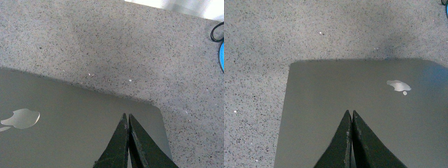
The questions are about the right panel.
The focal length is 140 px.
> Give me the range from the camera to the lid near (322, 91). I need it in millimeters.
The lid near (322, 91) sits about 249 mm away.
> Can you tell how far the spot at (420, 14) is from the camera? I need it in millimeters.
It's roughly 351 mm from the lens.
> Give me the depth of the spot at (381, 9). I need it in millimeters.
About 325 mm.
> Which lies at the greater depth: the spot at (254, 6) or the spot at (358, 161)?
The spot at (254, 6), I'd say.
